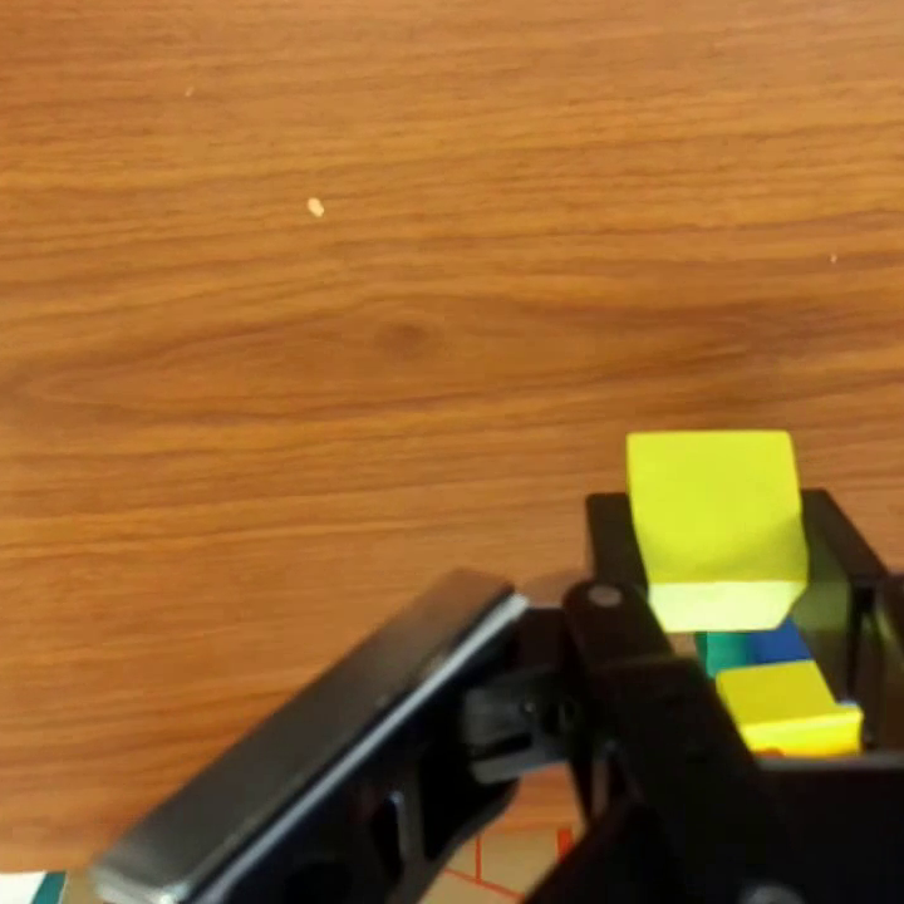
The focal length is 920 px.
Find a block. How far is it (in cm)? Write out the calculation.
Location: (712, 481)
Endpoints: (714, 432), (721, 630)
Apparent size = √((721 − 714)² + (630 − 432)²) = 198 px
Actual size ≈ 3.7 cm
Depth = focal length × actual size ÷ apparent size = 920 × 3.7 ÷ 198 = 17.2 cm
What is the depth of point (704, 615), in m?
0.162
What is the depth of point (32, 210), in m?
0.292
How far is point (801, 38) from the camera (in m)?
0.279
